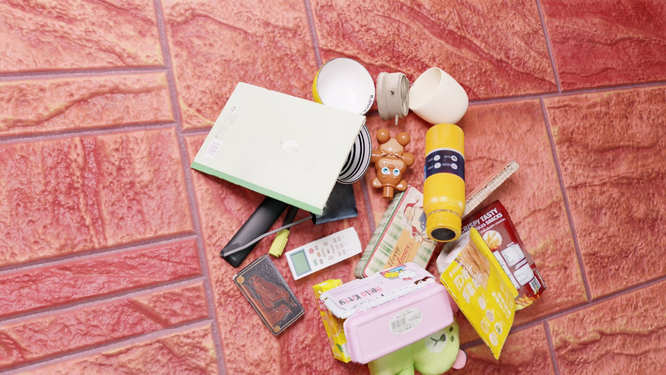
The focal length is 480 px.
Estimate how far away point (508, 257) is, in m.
0.94
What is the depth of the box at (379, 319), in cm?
78.2
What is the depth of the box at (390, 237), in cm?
90.6
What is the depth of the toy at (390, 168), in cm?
90.6
